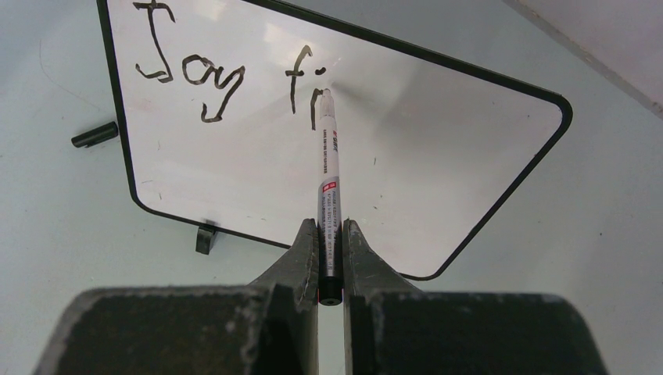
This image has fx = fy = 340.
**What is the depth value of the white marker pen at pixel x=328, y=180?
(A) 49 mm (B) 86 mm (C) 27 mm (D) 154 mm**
(D) 154 mm

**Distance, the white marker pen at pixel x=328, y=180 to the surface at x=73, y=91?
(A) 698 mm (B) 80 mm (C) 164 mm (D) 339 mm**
(D) 339 mm

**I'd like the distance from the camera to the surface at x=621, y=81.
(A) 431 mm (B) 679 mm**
(A) 431 mm

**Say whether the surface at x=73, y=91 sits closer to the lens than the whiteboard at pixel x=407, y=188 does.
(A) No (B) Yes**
(A) No

